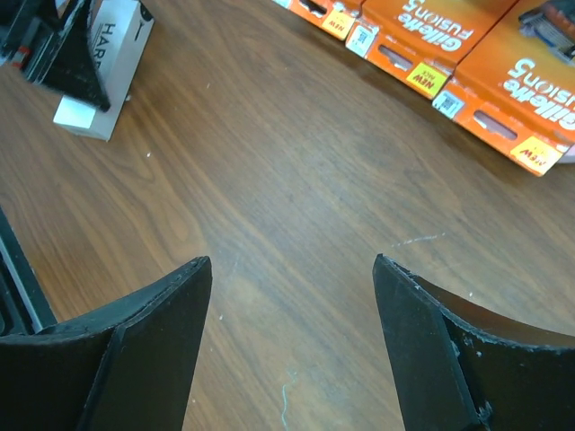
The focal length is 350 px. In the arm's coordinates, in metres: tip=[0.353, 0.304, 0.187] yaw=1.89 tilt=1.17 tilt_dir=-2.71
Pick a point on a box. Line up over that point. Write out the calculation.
Box: at (416, 39)
Spot straight below the gripper: (345, 293)
Error right in the image ≈ 0.074 m
Error up in the image ≈ 0.196 m
Image right, in the arm's axes = (cos(yaw), sin(yaw)) = (cos(1.89), sin(1.89)) = (-0.314, 0.949)
Image up, in the arm's axes = (-sin(yaw), cos(yaw)) = (-0.949, -0.314)
Move = error right × image right + error up × image up = 0.074 × (-0.314, 0.949) + 0.196 × (-0.949, -0.314) = (-0.209, 0.009) m
Target = tip + move = (0.353, 0.304) + (-0.209, 0.009) = (0.144, 0.313) m
Length of the move = √((-0.209)² + 0.009²) = 0.209 m
Lined up already (within 0.02 m)? 0.209 ≥ 0.02, so no
